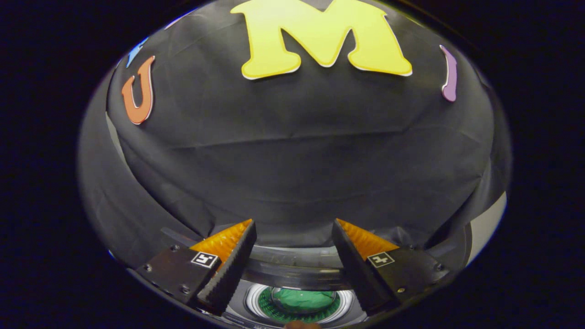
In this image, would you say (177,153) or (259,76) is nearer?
(259,76)

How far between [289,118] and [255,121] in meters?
0.085

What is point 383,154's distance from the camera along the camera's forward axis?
36.5cm

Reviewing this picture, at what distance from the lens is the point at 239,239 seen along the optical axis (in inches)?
4.10

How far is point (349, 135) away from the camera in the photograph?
0.341 meters

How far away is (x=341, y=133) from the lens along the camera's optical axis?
1.114 feet

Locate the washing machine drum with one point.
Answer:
(299, 304)

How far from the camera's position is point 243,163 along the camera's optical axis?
17.19 inches

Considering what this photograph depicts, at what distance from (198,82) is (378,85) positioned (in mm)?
449

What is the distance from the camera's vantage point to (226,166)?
17.83 inches

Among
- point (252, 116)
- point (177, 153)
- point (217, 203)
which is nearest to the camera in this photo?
point (252, 116)

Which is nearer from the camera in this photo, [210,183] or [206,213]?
[210,183]

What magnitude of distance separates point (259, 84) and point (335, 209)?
1.733 feet

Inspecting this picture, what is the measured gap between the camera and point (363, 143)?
35.0 centimetres

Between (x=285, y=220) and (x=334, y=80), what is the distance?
0.591m

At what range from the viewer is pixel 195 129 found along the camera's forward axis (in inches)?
14.27

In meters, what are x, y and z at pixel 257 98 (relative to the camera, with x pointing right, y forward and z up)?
(-0.091, 0.294, 0.180)

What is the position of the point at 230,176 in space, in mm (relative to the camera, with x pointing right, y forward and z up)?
(-235, 485, -40)
